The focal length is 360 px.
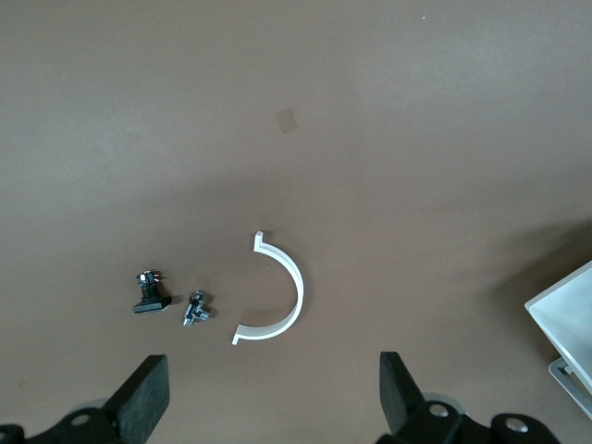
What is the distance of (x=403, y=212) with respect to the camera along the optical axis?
1.708 ft

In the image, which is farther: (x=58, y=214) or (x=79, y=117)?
(x=58, y=214)

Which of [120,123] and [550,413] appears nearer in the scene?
[120,123]

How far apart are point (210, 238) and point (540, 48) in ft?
1.690

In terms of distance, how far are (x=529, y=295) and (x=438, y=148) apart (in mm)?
271

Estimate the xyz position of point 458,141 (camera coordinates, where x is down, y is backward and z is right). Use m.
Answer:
(-0.115, -0.487, 0.218)

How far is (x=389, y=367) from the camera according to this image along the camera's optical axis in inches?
5.25

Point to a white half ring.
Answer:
(300,288)

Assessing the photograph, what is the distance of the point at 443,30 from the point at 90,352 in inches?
29.70

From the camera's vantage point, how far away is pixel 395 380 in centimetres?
12.3

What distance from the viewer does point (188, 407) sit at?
655mm

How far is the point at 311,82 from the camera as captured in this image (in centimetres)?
48.0

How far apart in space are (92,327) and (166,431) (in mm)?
245

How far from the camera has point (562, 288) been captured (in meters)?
0.519

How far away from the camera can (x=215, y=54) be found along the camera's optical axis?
1.573 ft

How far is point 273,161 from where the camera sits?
20.24 inches

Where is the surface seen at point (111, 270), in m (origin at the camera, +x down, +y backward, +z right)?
(0.073, -0.585, -0.307)

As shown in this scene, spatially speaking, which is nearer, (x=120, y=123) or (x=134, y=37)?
(x=134, y=37)
